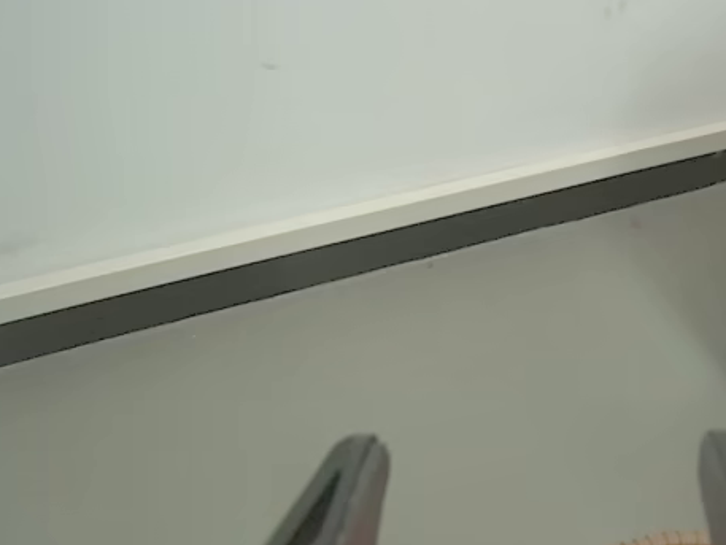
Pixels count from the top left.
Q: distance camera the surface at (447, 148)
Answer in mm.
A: Around 678 mm.
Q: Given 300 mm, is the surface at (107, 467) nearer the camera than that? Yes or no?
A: no
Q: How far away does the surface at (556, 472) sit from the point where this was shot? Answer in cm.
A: Around 54.3 cm.
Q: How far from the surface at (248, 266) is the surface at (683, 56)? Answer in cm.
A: Roughly 42.5 cm in a straight line.
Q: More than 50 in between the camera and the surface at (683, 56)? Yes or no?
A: no
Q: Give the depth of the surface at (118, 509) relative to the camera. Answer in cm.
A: Depth: 55.5 cm.
